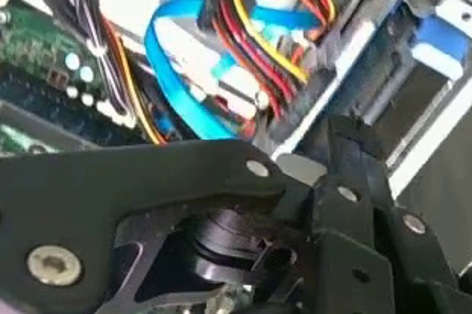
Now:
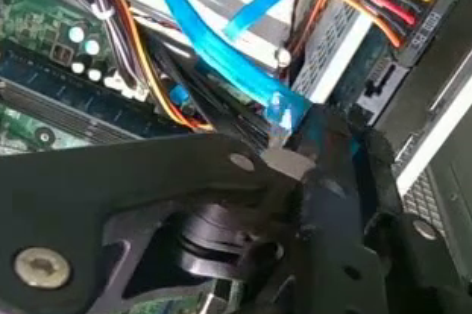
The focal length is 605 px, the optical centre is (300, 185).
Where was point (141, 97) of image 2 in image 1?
[130, 124]
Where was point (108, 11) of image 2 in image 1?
[102, 48]
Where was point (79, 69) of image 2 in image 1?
[74, 93]
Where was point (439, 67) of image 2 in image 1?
[394, 129]
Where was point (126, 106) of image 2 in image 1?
[116, 132]
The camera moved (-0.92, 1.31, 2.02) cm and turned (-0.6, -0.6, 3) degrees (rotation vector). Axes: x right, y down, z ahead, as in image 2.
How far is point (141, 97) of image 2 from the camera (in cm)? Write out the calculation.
Match in image 1: (130, 124)
Lens distortion: small
With the camera's turn undone = (130, 124) rotated by (0.6, 0.6, -3) degrees = (134, 127)
Parallax in y = 127 − 97 = 30 px
Pixels from centre = 127 − 185 = -58 px
Depth = (focal length × move down − pixels from centre × move ahead) / parallax = (605 × 1.31 − (-58) × 2.02) / 30 = (792.55 − (-117.16)) / 30 = 909.71 / 30 = 30.3 cm
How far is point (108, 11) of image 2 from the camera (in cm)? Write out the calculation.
Match in image 1: (102, 48)
Lens distortion: small
With the camera's turn undone = (102, 48) rotated by (0.6, 0.6, -3) degrees = (101, 52)
Parallax in y = 52 − 11 = 41 px
Pixels from centre = 52 − 185 = -133 px
Depth = (focal length × move down − pixels from centre × move ahead) / parallax = (605 × 1.31 − (-133) × 2.02) / 41 = (792.55 − (-268.66)) / 41 = 1061.21 / 41 = 25.9 cm
